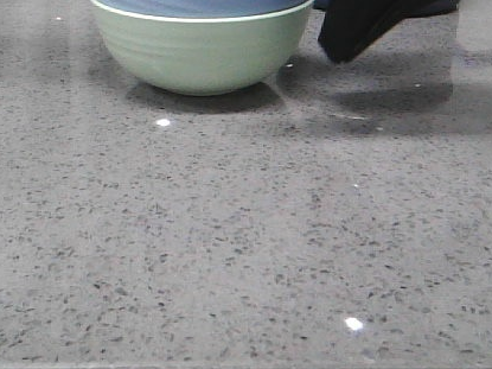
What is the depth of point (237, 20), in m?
0.29
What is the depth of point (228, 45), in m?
0.30
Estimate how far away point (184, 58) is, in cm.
30.2
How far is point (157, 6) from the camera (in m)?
0.29
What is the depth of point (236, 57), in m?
0.30
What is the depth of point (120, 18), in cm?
30.5
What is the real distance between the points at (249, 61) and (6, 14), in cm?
54.8
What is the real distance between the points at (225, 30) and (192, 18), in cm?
1.8
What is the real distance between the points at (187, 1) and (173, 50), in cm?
2.7
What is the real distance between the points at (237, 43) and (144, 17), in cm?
4.9
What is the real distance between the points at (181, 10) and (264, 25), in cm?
4.3
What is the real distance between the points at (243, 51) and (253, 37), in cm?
0.9
